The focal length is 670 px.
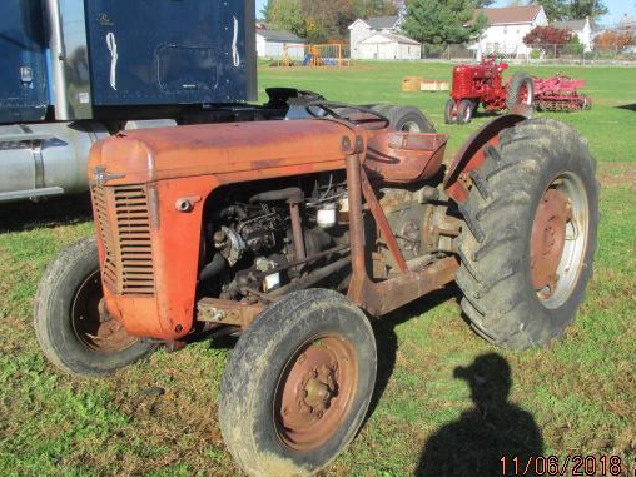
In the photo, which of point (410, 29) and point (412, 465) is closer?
point (412, 465)

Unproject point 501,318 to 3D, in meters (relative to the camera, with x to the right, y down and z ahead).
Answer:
(0.93, 0.40, 3.35)

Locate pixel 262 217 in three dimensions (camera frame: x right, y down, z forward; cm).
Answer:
(-25, -10, 303)

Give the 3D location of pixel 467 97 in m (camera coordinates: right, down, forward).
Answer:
(3.51, -3.32, 15.66)

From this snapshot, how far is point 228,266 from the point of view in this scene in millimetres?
2978

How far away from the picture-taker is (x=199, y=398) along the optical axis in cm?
334

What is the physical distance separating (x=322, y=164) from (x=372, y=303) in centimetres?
70

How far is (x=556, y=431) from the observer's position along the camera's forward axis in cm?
295

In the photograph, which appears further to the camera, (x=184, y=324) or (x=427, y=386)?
(x=427, y=386)

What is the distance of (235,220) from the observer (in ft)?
9.78

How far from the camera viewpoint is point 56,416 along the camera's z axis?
10.5ft

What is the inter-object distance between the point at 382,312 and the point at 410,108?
5.15 m

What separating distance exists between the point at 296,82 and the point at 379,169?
2741 centimetres

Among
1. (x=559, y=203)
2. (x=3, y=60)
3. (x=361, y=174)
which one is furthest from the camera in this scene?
(x=3, y=60)

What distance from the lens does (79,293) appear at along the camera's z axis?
11.0 feet

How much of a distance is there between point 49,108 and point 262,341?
4.90 meters

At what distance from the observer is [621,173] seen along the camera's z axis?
8.79 m

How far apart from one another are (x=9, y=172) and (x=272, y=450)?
174 inches

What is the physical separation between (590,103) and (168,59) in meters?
15.0

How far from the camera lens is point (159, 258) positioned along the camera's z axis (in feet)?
8.67

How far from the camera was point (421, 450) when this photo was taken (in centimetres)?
286

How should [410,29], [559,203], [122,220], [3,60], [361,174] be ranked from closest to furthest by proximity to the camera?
[122,220], [361,174], [559,203], [3,60], [410,29]

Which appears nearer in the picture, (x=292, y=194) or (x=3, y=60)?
(x=292, y=194)
